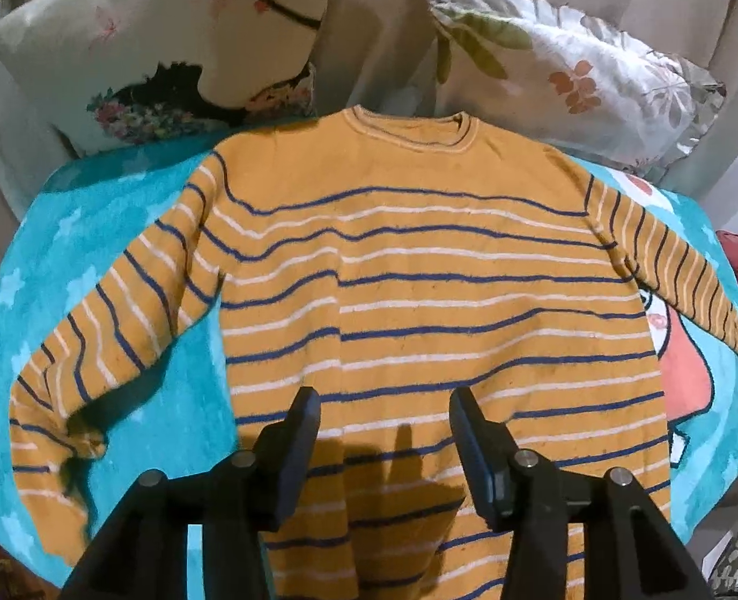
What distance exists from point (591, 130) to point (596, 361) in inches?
12.41

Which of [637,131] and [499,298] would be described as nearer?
[499,298]

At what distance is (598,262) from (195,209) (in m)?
0.369

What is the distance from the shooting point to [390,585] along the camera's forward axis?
0.422 feet

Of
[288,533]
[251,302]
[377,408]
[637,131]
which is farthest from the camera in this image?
[637,131]

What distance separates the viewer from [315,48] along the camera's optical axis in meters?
0.298

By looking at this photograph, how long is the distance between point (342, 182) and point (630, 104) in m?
0.385

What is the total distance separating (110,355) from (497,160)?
1.262 ft

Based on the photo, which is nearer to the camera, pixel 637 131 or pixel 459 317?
pixel 459 317

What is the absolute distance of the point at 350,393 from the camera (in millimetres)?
192

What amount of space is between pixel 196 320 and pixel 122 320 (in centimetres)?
5.7

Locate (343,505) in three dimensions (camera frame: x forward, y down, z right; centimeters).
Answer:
(14.7, 10.6, -1.4)

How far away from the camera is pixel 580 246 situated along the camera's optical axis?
27.4 centimetres

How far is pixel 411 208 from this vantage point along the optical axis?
26.1 centimetres

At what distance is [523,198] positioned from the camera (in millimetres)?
290

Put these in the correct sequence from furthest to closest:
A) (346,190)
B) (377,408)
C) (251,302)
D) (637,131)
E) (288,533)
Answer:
(637,131)
(346,190)
(251,302)
(377,408)
(288,533)

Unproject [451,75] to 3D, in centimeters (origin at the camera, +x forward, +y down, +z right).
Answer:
(30.2, -25.5, 9.0)

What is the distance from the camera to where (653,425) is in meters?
0.190

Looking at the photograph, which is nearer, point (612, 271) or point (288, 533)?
point (288, 533)

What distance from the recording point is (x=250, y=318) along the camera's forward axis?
215 mm

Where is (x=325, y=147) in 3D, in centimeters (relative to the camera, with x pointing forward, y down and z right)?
(29.9, -15.1, -4.4)

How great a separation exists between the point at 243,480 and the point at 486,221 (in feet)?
0.875

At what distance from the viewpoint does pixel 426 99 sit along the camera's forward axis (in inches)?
14.15
